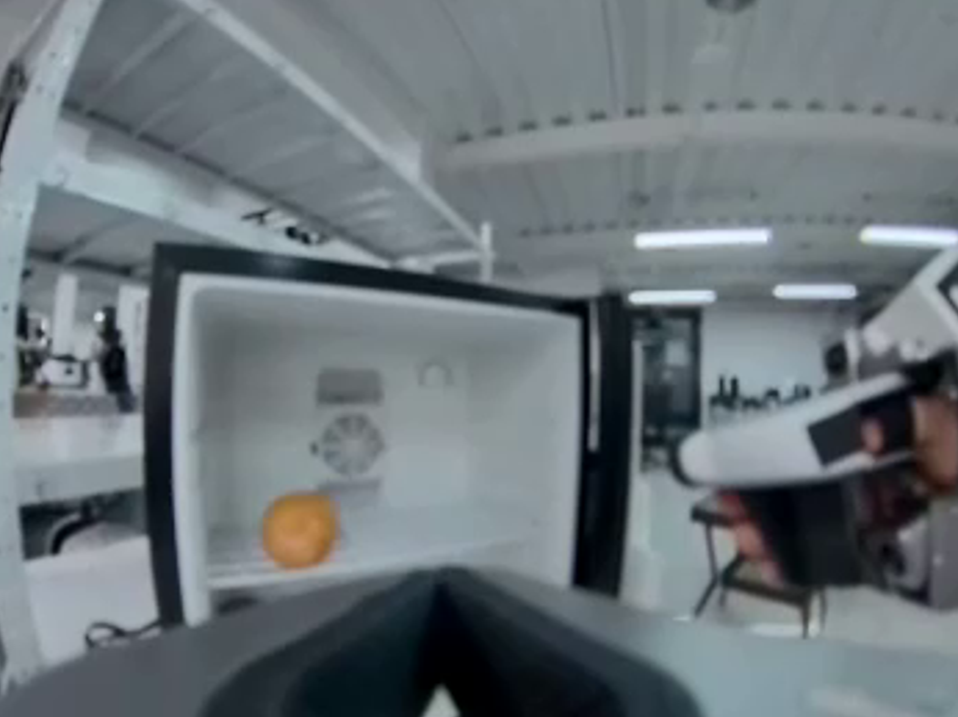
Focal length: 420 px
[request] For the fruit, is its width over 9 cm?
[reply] No.
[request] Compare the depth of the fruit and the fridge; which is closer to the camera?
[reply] fruit
